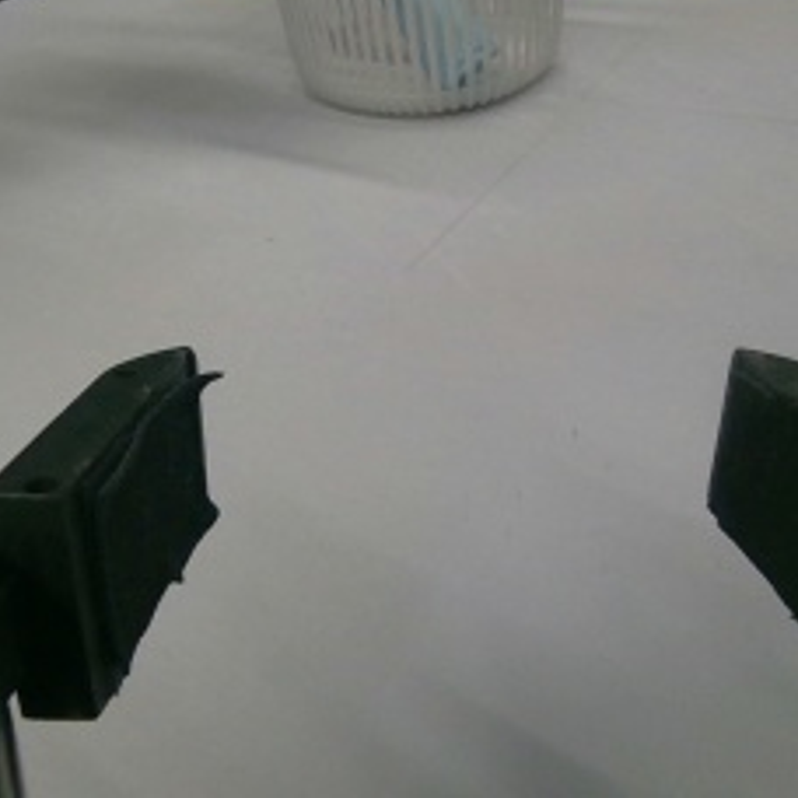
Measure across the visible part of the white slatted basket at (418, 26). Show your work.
Physical span ≈ 11.9 cm
Edges: (285, 36), (558, 36)
Span in pixels = 558 − 285 = 273 px
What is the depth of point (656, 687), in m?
0.135
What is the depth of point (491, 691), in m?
0.139
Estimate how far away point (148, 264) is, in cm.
26.9
